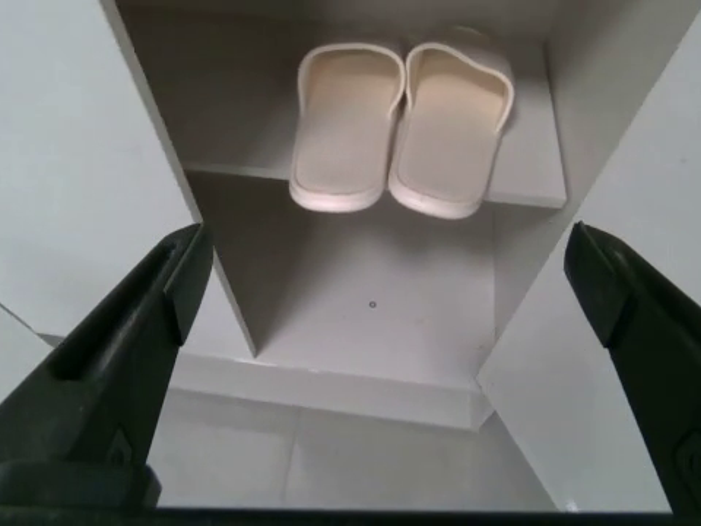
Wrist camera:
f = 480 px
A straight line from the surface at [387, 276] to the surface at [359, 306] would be 5.2 cm long.
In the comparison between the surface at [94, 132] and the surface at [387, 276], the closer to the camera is the surface at [94, 132].
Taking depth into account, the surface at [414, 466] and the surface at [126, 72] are 57.9 cm apart.
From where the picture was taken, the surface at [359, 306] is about 58.6 cm away.
